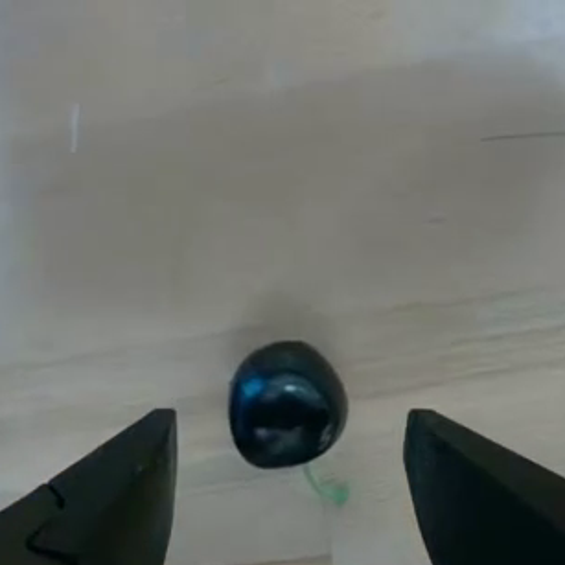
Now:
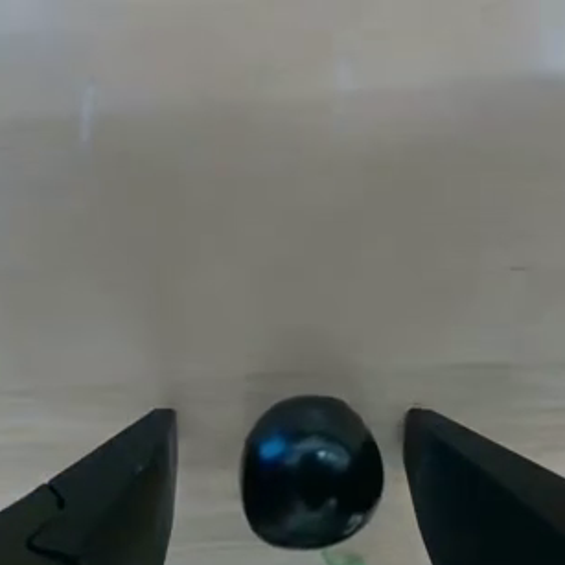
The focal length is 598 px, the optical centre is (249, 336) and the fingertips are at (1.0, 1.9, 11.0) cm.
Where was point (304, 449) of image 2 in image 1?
[279, 384]
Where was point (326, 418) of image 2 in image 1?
[295, 358]
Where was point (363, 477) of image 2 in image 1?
[328, 403]
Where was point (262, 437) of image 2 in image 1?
[243, 377]
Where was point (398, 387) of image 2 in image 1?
[353, 329]
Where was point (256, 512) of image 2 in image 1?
[246, 444]
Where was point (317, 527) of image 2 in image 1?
[296, 449]
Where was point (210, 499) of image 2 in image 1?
[208, 446]
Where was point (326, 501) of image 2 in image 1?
[301, 427]
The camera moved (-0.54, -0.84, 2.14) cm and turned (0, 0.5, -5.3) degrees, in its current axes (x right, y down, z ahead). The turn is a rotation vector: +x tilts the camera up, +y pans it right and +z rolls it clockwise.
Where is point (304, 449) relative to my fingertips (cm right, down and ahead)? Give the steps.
In image 1: (279, 384)
Lens distortion: small
Corrected for the turn = (279, 384) rotated by (0, -0.5, 5.3) degrees = (269, 386)
Shift in y = 386 - 449 = -63 px
Pixels from centre = 386 - 336 = 50 px
Depth = (focal length × move down - pixels from centre × move ahead) / shift = (598 × (-0.84) - 50 × 2.14) / (-63) = (-502.32 - 107) / (-63) = -609.32 / (-63) = 9.7 cm
Right of the camera = (x - centre x) × depth / focal length = (304 - 249) × 9.7 / 598 = 0.9 cm
Down from the camera = (y - centre y) × depth / focal length = (449 - 336) × 9.7 / 598 = 1.8 cm
From the fingertips = (right, down, depth) - fingertips = (0.9, 1.8, 9.7) - (1.0, 1.9, 11.0) = (-0.1, -0.1, -1.3) cm
Between the fingers? yes
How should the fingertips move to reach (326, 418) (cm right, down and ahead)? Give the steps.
In image 1: (295, 358)
Lens distortion: small
Corrected for the turn = (295, 358) rotated by (0, -0.5, 5.3) degrees = (288, 362)
Shift in y = 362 - 418 = -56 px
Pixels from centre = 362 - 336 = 26 px
Depth = (focal length × move down - pixels from centre × move ahead) / shift = (598 × (-0.84) - 26 × 2.14) / (-56) = (-502.32 - 55.64) / (-56) = -557.96 / (-56) = 10.0 cm
Right of the camera = (x - centre x) × depth / focal length = (326 - 249) × 10.0 / 598 = 1.3 cm
Down from the camera = (y - centre y) × depth / focal length = (418 - 336) × 10.0 / 598 = 1.4 cm
From the fingertips = (right, down, depth) - fingertips = (1.3, 1.4, 10.0) - (1.0, 1.9, 11.0) = (0.3, -0.5, -1.0) cm
Between the fingers? yes
